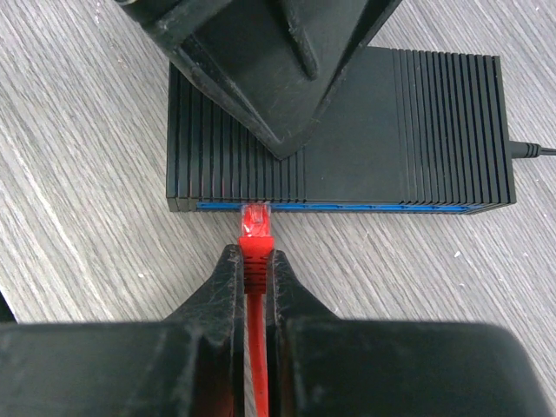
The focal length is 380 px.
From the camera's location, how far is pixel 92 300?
14.2cm

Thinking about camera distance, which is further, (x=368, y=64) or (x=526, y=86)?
(x=526, y=86)

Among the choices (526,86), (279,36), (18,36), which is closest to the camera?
(279,36)

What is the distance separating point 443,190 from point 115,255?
0.13 m

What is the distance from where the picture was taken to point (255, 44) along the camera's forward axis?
89 millimetres

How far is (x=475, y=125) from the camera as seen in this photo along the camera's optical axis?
154 mm

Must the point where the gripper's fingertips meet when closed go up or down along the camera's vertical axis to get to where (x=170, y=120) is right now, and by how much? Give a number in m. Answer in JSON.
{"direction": "up", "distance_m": 0.051}

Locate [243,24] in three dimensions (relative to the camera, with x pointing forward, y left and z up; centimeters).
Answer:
(8.3, 0.8, 4.1)

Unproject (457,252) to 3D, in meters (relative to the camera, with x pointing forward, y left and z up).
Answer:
(0.176, -0.083, -0.020)

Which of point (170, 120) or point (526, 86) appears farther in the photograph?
point (526, 86)

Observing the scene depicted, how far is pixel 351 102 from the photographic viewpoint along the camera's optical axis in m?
0.15

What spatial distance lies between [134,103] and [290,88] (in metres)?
0.08

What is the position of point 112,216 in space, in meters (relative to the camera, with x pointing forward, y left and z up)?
(0.149, 0.067, -0.003)

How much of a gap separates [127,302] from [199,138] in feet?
0.23

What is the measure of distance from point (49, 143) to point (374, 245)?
144mm

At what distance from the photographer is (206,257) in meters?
0.15

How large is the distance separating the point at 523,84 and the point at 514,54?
17 millimetres

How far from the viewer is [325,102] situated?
11.8 cm

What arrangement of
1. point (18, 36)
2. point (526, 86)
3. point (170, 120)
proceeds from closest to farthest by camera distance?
1. point (170, 120)
2. point (18, 36)
3. point (526, 86)

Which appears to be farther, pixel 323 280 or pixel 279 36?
pixel 323 280

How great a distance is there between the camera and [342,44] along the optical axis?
0.10m

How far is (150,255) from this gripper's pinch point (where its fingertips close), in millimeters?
43

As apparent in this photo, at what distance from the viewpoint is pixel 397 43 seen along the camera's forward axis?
7.40 inches

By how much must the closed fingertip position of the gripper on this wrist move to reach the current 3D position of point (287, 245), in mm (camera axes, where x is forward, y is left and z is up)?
(12, -12, 4)

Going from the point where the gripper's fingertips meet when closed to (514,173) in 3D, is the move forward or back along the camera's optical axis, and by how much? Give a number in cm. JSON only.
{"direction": "forward", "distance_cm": 4.0}

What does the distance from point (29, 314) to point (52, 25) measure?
0.393 feet

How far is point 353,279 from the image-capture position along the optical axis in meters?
0.16
